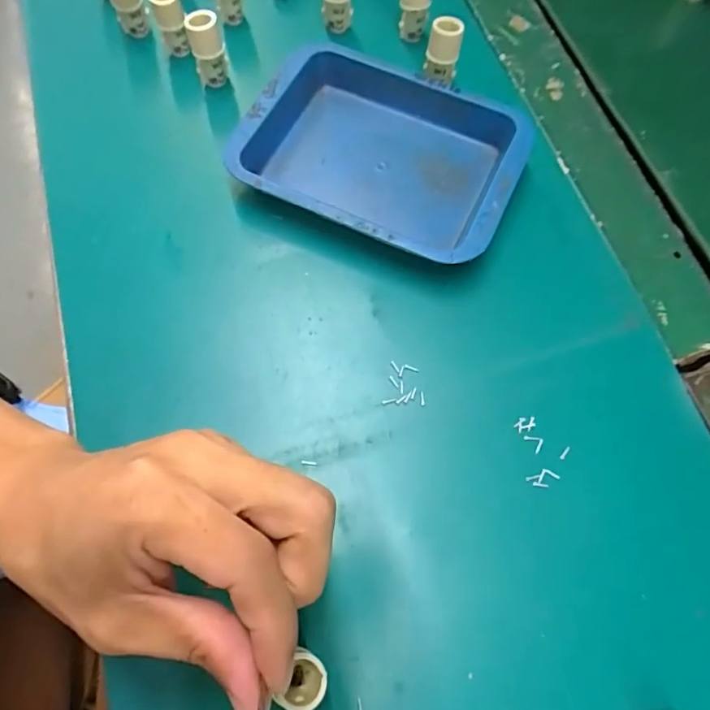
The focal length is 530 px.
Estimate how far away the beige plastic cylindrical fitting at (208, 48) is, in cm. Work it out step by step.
Opposite edges: (198, 9), (219, 88)
Real size ≈ 5.1 cm
Size in the image = √((219 − 198)² + (88 − 9)²) = 82 px
Depth = focal length × real size ÷ size in the image = 530 × 5.1 ÷ 82 = 33.0 cm
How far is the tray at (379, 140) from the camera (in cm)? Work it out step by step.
Opposite edges: (257, 99), (509, 201)
Real size ≈ 16.2 cm
Size in the image = √((509 − 257)² + (201 − 99)²) = 272 px
Depth = focal length × real size ÷ size in the image = 530 × 16.2 ÷ 272 = 31.6 cm
